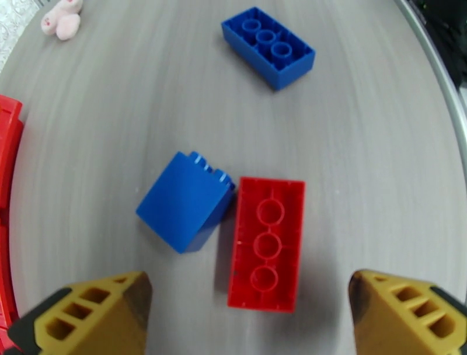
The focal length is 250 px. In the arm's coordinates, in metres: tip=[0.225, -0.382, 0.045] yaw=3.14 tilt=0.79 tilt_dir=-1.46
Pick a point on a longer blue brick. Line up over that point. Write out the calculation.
Longer blue brick: at (268, 47)
Spot straight below the gripper: (253, 283)
Offset right in the image ~ 0.012 m
Offset up in the image ~ 0.136 m
Image right, in the arm's axes = (cos(yaw), sin(yaw)) = (cos(3.14), sin(3.14)) = (-1.000, 0.002)
Image up, in the arm's axes = (-sin(yaw), cos(yaw)) = (-0.002, -1.000)
Move = offset right * image right + offset up * image up = 0.012 * (-1.000, 0.002) + 0.136 * (-0.002, -1.000) = (-0.012, -0.136) m
Target = tip + move = (0.225, -0.382) + (-0.012, -0.136) = (0.213, -0.518) m
Distance to move = sqrt((-0.012)**2 + (-0.136)**2) = 0.137 m
Lined up before moving (within 0.02 m)? 0.137 >= 0.02, so no
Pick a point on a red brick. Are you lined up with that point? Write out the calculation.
Red brick: at (267, 243)
Spot straight below the gripper: (253, 283)
Offset right in the image ~ 0.007 m
Offset up in the image ~ 0.019 m
Image right, in the arm's axes = (cos(yaw), sin(yaw)) = (cos(3.14), sin(3.14)) = (-1.000, 0.002)
Image up, in the arm's axes = (-sin(yaw), cos(yaw)) = (-0.002, -1.000)
Move = offset right * image right + offset up * image up = 0.007 * (-1.000, 0.002) + 0.019 * (-0.002, -1.000) = (-0.007, -0.019) m
Target = tip + move = (0.225, -0.382) + (-0.007, -0.019) = (0.218, -0.401) m
Distance to move = sqrt((-0.007)**2 + (-0.019)**2) = 0.02025 m
Lined up (within 0.02 m)? 0.02025 >= 0.02, so no
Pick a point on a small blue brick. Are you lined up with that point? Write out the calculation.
Small blue brick: at (185, 201)
Spot straight below the gripper: (253, 283)
Offset right in the image ~ -0.030 m
Offset up in the image ~ 0.038 m
Image right, in the arm's axes = (cos(yaw), sin(yaw)) = (cos(3.14), sin(3.14)) = (-1.000, 0.002)
Image up, in the arm's axes = (-sin(yaw), cos(yaw)) = (-0.002, -1.000)
Move = offset right * image right + offset up * image up = -0.030 * (-1.000, 0.002) + 0.038 * (-0.002, -1.000) = (0.030, -0.038) m
Target = tip + move = (0.225, -0.382) + (0.030, -0.038) = (0.255, -0.420) m
Distance to move = sqrt(0.030**2 + (-0.038)**2) = 0.048 m
Lined up (within 0.02 m)? 0.048 >= 0.02, so no
